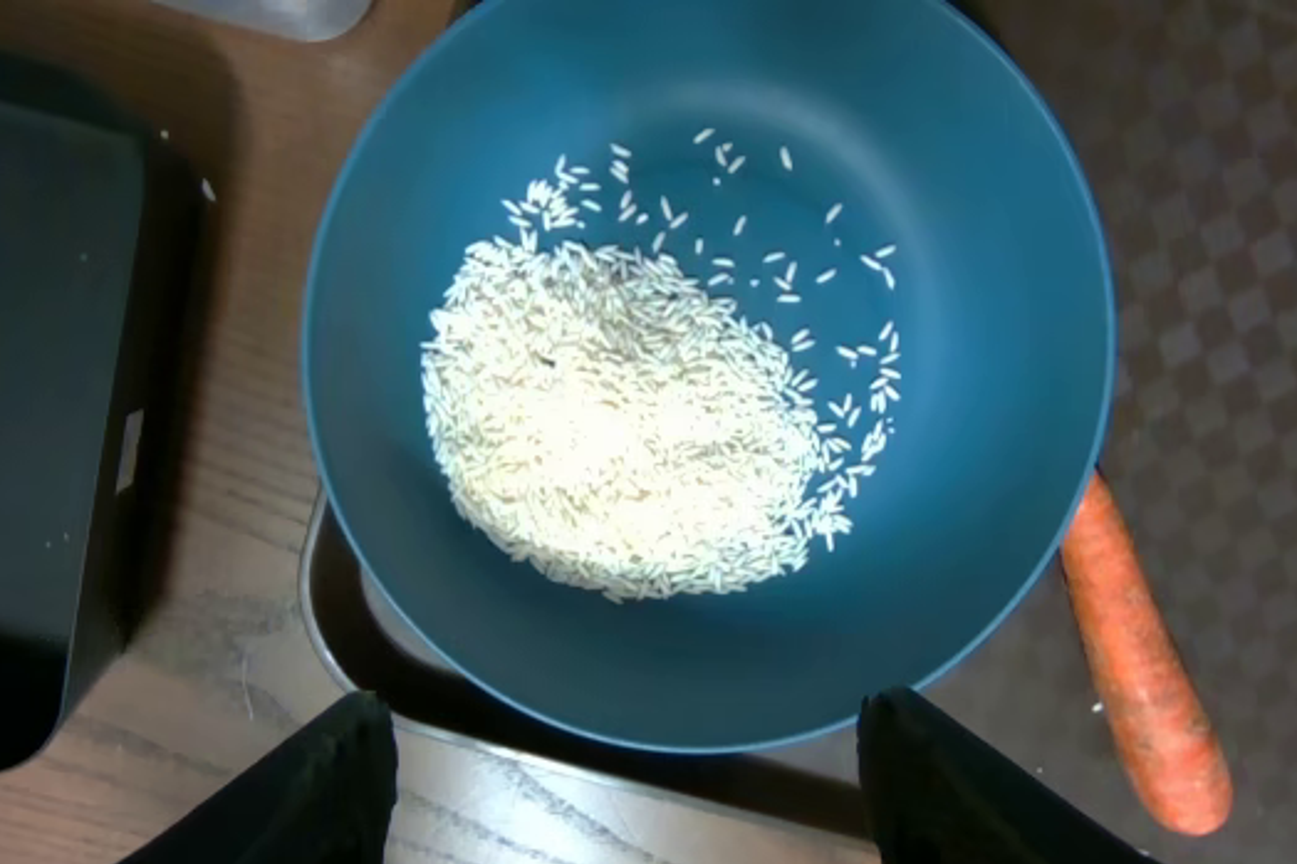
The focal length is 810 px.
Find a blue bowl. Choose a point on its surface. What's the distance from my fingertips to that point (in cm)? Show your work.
Where the fingertips would meet: at (622, 732), depth ≈ 9.5 cm
Blue bowl: at (862, 82), depth ≈ 21.3 cm
Forward = object depth − fingertip depth = 21.3 − 9.5 = 11.8 cm
Right of the fingertips ≈ 6.3 cm
Down from the fingertips ≈ -13.1 cm
Straight-line distance = √(forward² + right² + down²) = √(11.8² + 6.3² + (-13.1)²) = 18.7 cm
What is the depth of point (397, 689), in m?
0.258
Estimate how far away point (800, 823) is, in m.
0.271
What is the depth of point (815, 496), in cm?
24.9
